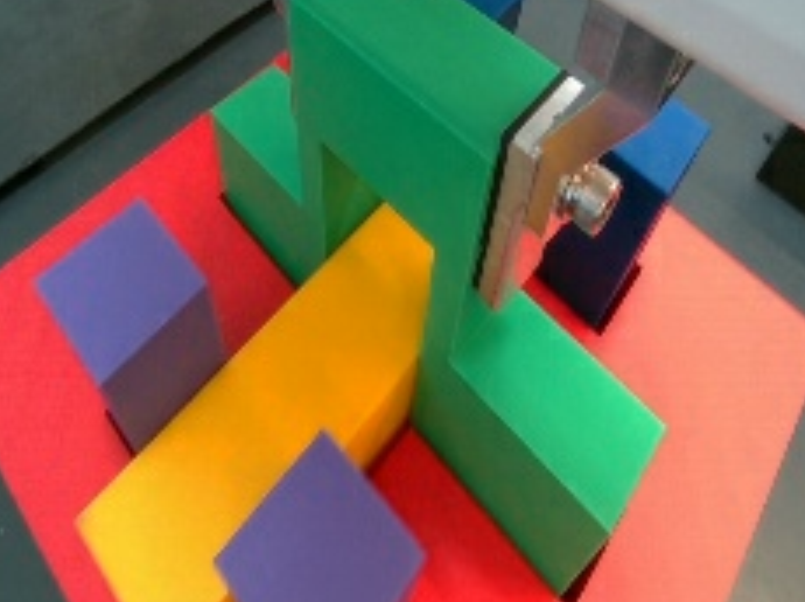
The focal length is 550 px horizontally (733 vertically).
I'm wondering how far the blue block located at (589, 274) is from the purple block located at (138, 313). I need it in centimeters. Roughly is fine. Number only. 14
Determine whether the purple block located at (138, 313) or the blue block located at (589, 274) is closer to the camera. purple block
